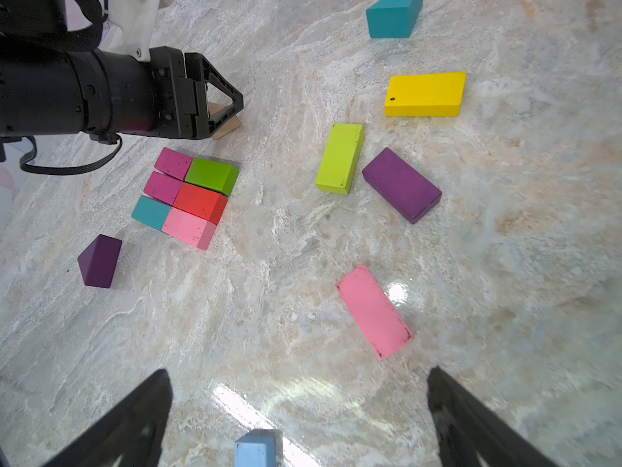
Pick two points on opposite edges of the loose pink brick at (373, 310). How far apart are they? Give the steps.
Physical span: about 2.9 cm
Edges: (356, 322), (389, 300)
Span in the image = sqrt((389 - 356)^2 + (322 - 300)^2) = 40 px
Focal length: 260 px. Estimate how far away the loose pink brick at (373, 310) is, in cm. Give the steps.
Depth = focal length * physical span / span in the image = 260 * 2.9 / 40 = 18.9 cm
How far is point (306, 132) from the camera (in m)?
0.278
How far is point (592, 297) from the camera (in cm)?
16.3
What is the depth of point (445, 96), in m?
0.217
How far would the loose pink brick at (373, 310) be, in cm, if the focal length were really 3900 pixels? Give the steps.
Depth = focal length * physical span / span in the image = 3900 * 2.9 / 40 = 282.8 cm
